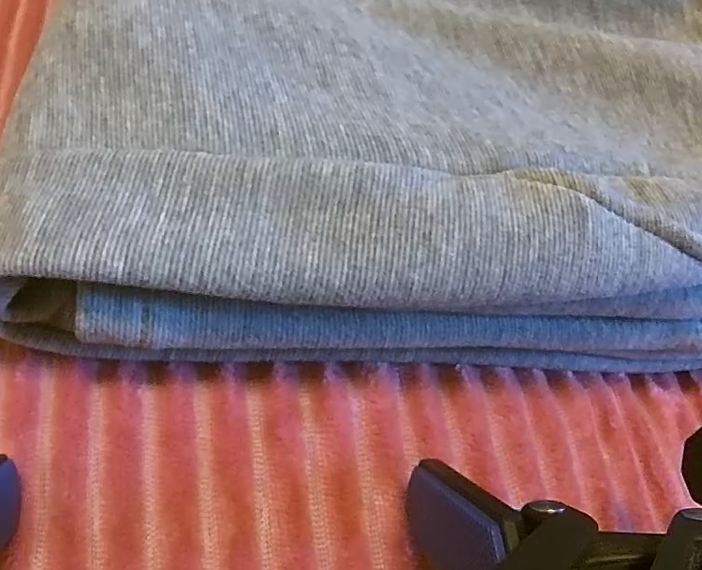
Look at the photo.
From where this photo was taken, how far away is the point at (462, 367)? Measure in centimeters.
19.7 cm, roughly.

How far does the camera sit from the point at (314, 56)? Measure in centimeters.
About 19.0 cm.

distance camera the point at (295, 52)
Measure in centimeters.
About 18.9 cm.

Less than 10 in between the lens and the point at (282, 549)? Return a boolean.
true

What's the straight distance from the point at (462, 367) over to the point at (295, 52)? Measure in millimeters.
Somewhere around 100 mm.

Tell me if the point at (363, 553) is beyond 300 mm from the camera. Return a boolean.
false

